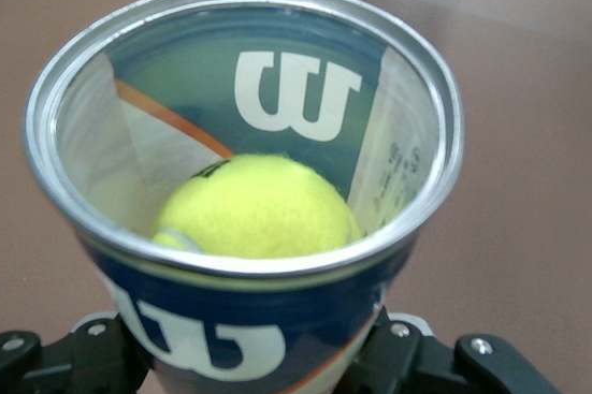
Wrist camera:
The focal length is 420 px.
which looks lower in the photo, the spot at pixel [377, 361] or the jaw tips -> In the photo, the spot at pixel [377, 361] appears lower than the jaw tips.
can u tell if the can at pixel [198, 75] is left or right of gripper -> Easy: left.
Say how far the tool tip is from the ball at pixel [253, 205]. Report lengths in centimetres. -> The gap is 4.9cm.
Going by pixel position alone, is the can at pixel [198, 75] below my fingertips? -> No.
